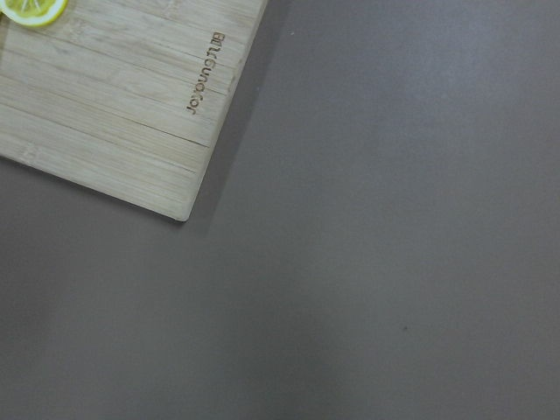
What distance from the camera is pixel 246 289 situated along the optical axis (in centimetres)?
33.9

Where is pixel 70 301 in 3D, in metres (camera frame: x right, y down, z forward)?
(-0.182, 0.080, 0.350)

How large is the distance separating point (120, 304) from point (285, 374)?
152 millimetres

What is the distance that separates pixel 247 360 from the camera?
1.102 feet

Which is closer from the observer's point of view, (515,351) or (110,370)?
(515,351)

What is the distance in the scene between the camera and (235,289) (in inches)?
13.38

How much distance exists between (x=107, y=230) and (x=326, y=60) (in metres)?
0.238

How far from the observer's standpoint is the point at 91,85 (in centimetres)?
34.0

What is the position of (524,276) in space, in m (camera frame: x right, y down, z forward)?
(0.195, 0.055, 0.323)

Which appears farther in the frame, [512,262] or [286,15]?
[286,15]

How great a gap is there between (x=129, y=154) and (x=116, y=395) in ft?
0.668

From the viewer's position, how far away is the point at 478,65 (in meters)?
0.333

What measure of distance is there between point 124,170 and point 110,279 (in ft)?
0.313

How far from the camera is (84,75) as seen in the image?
34.1 cm

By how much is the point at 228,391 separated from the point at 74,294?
156mm

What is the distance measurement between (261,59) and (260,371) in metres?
0.263

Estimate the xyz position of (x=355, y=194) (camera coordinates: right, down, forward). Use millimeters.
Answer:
(62, -12, 336)

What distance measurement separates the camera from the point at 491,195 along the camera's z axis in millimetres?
328

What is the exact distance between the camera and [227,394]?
33.6 centimetres

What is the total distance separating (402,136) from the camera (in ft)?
1.100
